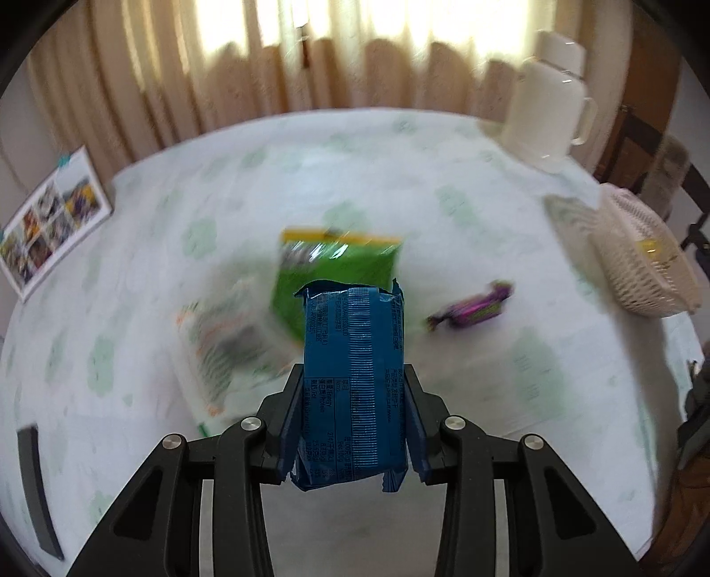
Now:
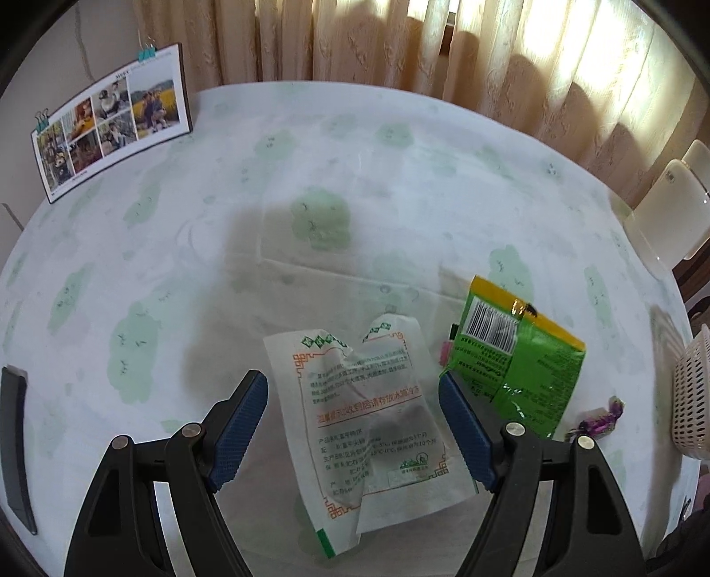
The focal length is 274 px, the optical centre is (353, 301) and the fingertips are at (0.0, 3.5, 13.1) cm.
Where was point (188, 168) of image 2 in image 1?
[115, 239]
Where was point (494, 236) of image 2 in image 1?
[330, 199]
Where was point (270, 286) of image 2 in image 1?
[172, 291]
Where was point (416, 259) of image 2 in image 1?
[263, 240]
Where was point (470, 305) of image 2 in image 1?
[283, 248]
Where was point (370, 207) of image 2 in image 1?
[231, 218]
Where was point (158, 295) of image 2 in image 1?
[110, 324]
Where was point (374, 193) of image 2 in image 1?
[235, 207]
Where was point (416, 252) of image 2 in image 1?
[263, 234]
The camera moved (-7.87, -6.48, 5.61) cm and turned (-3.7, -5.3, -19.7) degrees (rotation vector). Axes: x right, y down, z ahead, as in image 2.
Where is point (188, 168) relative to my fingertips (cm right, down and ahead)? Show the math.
In image 1: (115, 239)
Lens distortion: too large to triangulate
Depth ≈ 22.3 cm
Right of the camera ≈ -17.3 cm
Down from the camera ≈ -13.8 cm
Offset = (right, down, depth) - fingertips = (-17.3, -13.8, 22.3) - (0.0, 3.5, 13.1) = (-17.3, -17.3, 9.2) cm
If I closed now, would that point be between the fingertips? no
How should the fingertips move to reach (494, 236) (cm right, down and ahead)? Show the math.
In image 1: (330, 199)
Lens distortion: too large to triangulate
Depth ≈ 20.4 cm
Right of the camera ≈ 11.8 cm
Down from the camera ≈ -5.4 cm
Offset = (right, down, depth) - fingertips = (11.8, -5.4, 20.4) - (0.0, 3.5, 13.1) = (11.8, -8.9, 7.3) cm
If I closed now, would that point be between the fingertips? no
